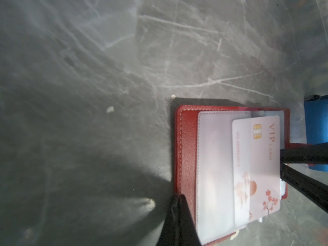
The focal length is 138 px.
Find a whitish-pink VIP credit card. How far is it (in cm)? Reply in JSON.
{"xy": [261, 159], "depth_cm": 12.2}
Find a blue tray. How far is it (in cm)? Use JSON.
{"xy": [316, 123], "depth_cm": 19.6}
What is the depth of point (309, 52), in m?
0.204
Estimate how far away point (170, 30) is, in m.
0.089
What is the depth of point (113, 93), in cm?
7.4
